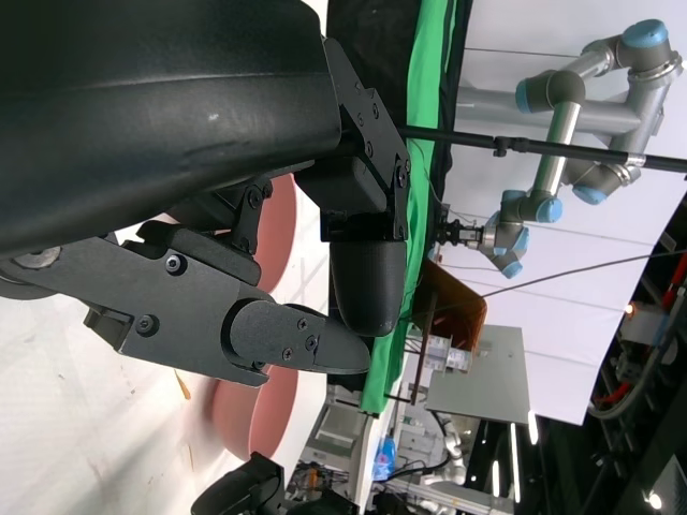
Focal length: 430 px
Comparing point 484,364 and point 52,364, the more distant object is point 484,364.
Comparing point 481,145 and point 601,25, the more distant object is point 601,25.
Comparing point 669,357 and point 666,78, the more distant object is point 669,357.
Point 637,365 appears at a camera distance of 4.3 m.
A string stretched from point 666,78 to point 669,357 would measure 3.4 m.
